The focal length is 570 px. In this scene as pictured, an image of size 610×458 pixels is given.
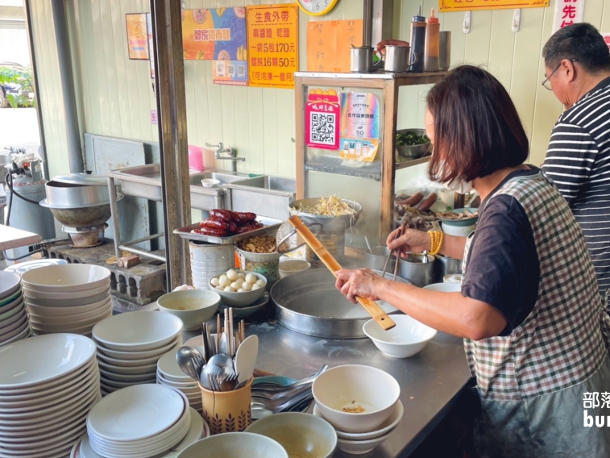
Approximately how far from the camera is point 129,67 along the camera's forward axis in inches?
226

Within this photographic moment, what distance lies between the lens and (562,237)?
1392 millimetres

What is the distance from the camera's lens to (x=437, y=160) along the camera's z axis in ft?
5.02

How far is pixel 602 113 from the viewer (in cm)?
224

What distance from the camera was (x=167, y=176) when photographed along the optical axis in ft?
8.08

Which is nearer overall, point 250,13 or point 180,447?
point 180,447

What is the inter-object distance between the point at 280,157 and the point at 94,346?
341cm

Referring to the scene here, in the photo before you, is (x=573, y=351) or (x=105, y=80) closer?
(x=573, y=351)

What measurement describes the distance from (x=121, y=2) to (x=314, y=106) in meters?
3.62

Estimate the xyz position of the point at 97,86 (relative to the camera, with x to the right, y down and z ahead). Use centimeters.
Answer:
(-218, -150, 619)

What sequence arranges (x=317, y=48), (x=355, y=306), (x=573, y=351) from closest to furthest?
(x=573, y=351)
(x=355, y=306)
(x=317, y=48)

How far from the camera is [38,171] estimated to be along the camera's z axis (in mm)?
6110

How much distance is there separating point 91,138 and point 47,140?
40.0 inches

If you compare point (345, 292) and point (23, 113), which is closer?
point (345, 292)

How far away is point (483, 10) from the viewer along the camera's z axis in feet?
10.7

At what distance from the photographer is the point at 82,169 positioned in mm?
6486

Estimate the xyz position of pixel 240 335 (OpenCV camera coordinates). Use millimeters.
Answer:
(-149, 249, 1347)

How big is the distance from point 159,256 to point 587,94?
398 cm

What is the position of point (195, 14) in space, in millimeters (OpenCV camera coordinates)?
(-921, -1806, 4899)

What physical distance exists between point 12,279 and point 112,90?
4956 millimetres

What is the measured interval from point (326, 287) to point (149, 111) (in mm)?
4014

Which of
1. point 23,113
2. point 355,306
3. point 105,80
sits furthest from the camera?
point 23,113

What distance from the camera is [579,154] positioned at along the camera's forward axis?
2249 millimetres
